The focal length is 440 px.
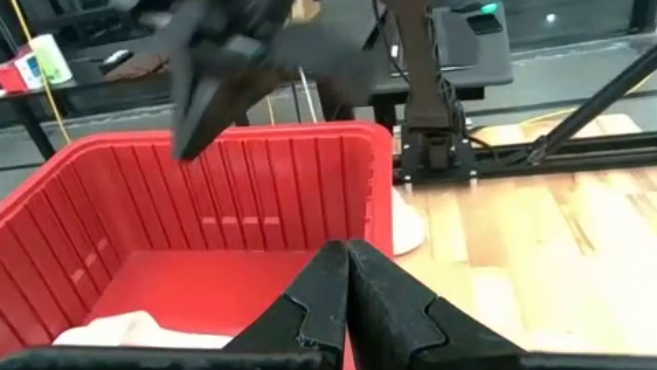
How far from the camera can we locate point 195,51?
0.281m

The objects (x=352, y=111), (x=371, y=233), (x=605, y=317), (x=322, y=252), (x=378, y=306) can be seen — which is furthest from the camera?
(x=352, y=111)

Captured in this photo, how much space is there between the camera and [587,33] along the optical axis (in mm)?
3393

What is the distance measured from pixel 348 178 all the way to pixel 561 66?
3115 mm

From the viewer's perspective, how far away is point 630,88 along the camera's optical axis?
2.119 ft

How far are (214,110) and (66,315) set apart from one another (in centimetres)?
44.4

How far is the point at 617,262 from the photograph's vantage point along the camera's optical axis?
1.873 feet

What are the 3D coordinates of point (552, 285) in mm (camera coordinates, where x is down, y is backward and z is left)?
(124, -557, -274)

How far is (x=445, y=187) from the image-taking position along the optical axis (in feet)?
2.500

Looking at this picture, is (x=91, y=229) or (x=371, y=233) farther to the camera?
(x=91, y=229)

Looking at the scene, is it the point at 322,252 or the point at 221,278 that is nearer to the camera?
the point at 322,252

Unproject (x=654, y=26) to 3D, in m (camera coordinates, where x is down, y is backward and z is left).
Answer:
(-1.116, -3.210, -2.297)

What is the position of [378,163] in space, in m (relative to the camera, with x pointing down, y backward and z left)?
(-0.023, -0.487, -0.054)

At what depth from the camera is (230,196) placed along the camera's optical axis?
24.57 inches

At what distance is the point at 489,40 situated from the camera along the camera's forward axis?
1099 millimetres

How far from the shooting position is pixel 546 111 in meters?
2.692

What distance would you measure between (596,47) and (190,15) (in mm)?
3760

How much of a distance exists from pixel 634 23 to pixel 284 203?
147.05 inches

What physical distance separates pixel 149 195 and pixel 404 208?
0.388 meters

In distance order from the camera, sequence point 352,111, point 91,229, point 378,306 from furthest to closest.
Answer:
point 352,111
point 91,229
point 378,306

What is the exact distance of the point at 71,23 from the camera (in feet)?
12.364

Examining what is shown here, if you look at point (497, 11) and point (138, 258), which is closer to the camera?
point (138, 258)
